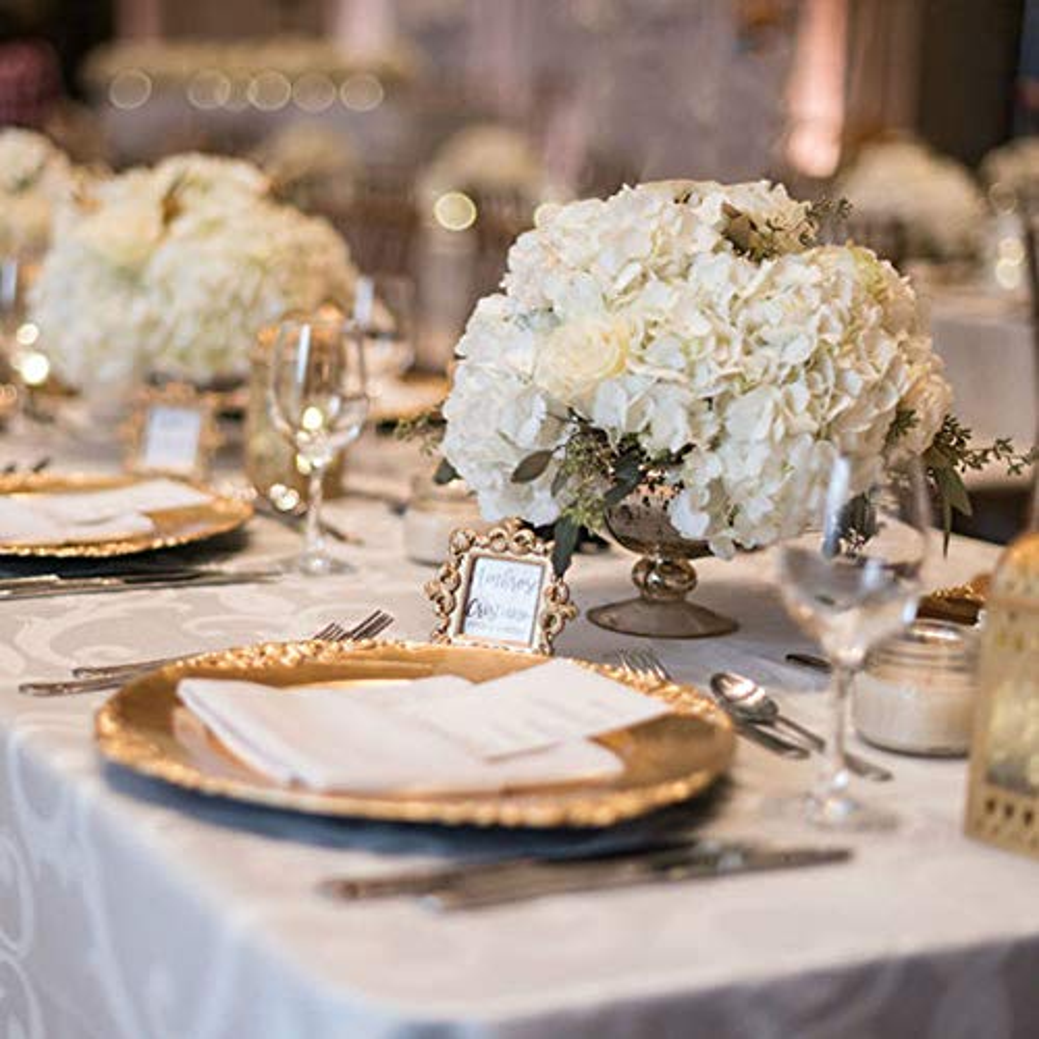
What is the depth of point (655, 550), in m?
2.10
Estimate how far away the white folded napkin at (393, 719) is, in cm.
172.8
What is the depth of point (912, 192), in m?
5.89
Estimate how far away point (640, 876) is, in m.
1.60
